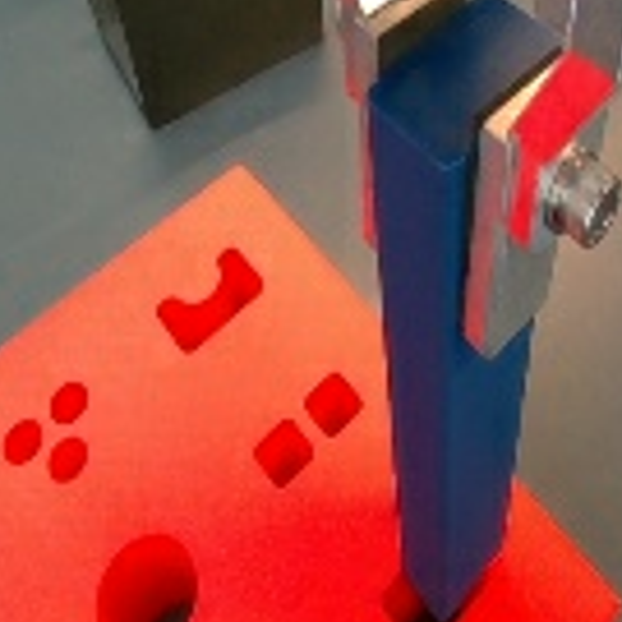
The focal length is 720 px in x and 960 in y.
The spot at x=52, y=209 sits 43 cm from the camera.
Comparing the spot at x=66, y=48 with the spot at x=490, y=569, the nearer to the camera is the spot at x=490, y=569.
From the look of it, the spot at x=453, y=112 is 13 cm from the camera.
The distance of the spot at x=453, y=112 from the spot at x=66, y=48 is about 42 cm.
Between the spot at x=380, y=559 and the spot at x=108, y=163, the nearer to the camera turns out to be the spot at x=380, y=559.
